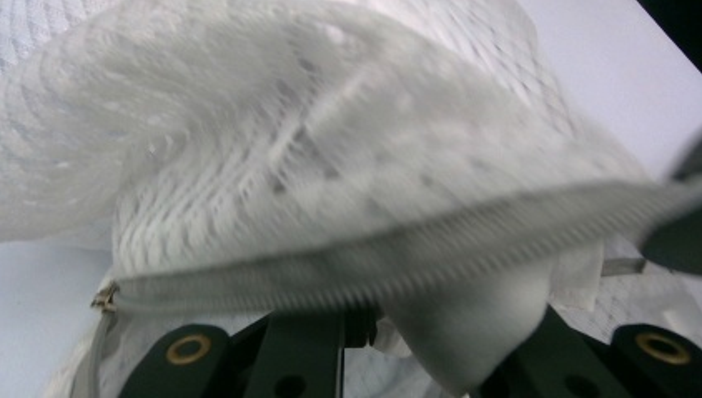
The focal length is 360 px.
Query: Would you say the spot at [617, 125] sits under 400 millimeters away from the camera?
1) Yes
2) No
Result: 1
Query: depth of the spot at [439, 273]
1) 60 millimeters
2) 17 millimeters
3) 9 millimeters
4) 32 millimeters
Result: 1
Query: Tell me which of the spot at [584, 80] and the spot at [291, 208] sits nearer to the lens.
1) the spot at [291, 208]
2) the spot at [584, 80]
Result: 1
